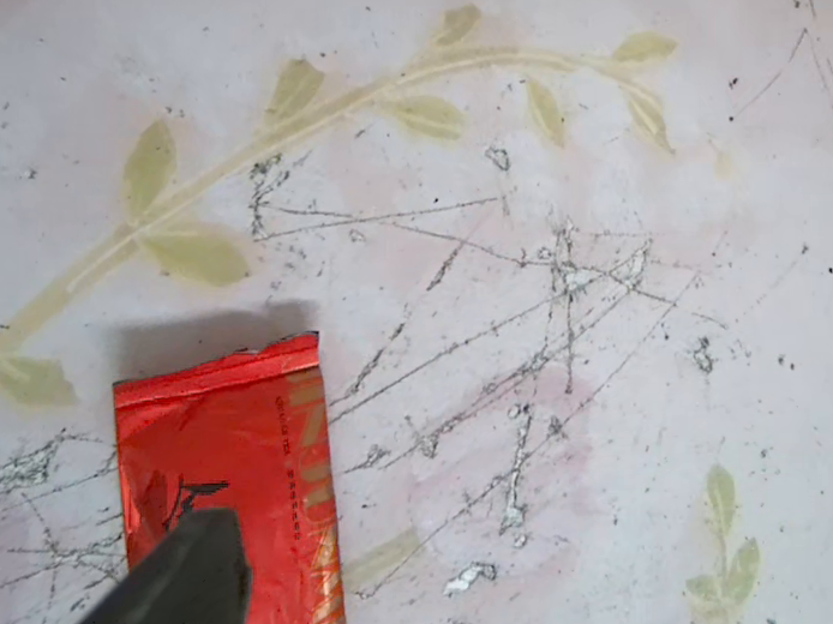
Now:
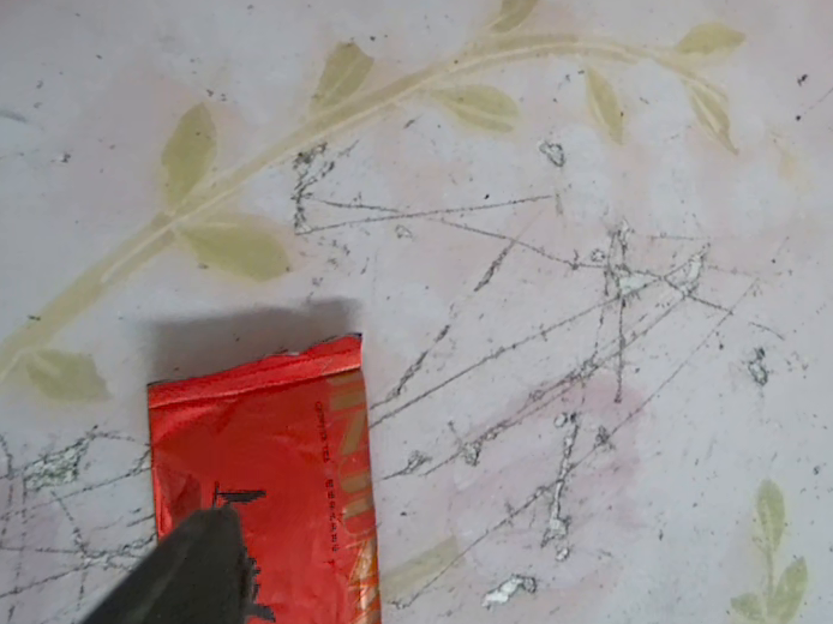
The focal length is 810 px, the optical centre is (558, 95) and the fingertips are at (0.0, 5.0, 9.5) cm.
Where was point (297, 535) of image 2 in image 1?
[260, 524]
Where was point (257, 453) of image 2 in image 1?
[220, 447]
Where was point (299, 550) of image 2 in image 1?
[262, 538]
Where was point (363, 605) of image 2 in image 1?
[325, 591]
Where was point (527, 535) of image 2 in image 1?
[485, 524]
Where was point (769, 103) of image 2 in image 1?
[703, 106]
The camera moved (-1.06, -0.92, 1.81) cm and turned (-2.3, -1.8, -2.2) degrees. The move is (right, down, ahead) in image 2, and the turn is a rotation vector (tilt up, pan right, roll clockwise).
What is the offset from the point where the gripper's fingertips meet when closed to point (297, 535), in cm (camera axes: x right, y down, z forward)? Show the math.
In image 1: (260, 524)
Lens distortion: small
With the camera's turn undone = (260, 524) rotated by (2.3, 1.8, 2.2) degrees = (279, 468)
Parallax in y = 468 − 535 = -67 px
Pixels from centre = 468 − 95 = 373 px
Depth = (focal length × move down − pixels from centre × move ahead) / parallax = (810 × (-0.92) − 373 × 1.81) / (-67) = (-745.2 − 675.13) / (-67) = -1420.33 / (-67) = 21.2 cm
Right of the camera ≈ -6.8 cm
Down from the camera ≈ 10.8 cm
From the fingertips = (right, down, depth) − fingertips = (-6.8, 10.8, 21.2) − (0.0, 5.0, 9.5) = (-6.8, 5.8, 11.7) cm
Would closing now pinch that exact spot? no
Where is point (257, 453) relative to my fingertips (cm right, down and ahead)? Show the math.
In image 1: (220, 447)
Lens distortion: small
With the camera's turn undone = (220, 447) rotated by (2.3, 1.8, 2.2) degrees = (242, 393)
Parallax in y = 393 − 453 = -60 px
Pixels from centre = 393 − 95 = 298 px
Depth = (focal length × move down − pixels from centre × move ahead) / parallax = (810 × (-0.92) − 298 × 1.81) / (-60) = (-745.2 − 539.38) / (-60) = -1284.58 / (-60) = 21.4 cm
Right of the camera ≈ -7.9 cm
Down from the camera ≈ 8.8 cm
From the fingertips = (right, down, depth) − fingertips = (-7.9, 8.8, 21.4) − (0.0, 5.0, 9.5) = (-7.9, 3.8, 11.9) cm
Would closing now pinch that exact spot? no
